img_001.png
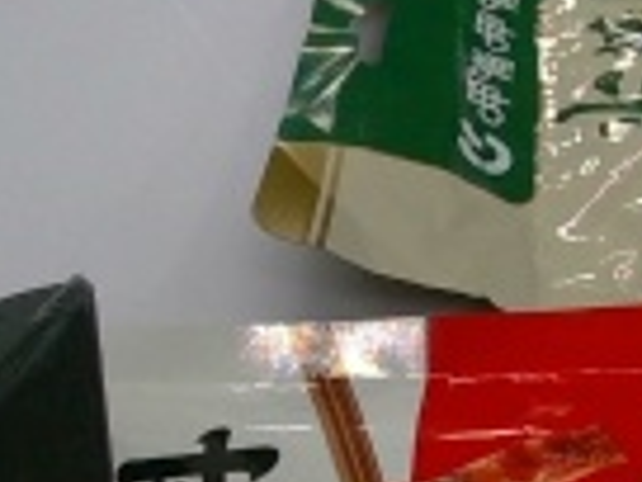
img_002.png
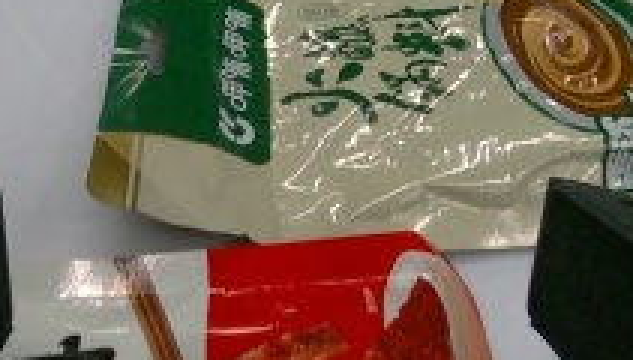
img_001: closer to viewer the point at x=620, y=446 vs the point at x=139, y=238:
the point at x=620, y=446
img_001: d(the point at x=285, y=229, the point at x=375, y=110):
3.5 cm
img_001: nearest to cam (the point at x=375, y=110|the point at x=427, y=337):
the point at x=427, y=337
